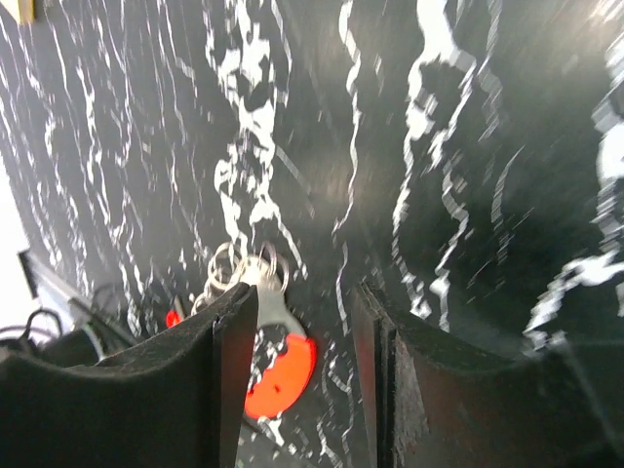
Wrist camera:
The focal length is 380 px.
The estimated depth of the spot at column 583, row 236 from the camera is 0.126 m.
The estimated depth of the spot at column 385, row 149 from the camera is 0.164 m.
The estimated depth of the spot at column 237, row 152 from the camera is 0.226 m.
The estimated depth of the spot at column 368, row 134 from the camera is 0.167 m.
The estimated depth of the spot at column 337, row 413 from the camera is 0.239 m.
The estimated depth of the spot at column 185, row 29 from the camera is 0.224 m.
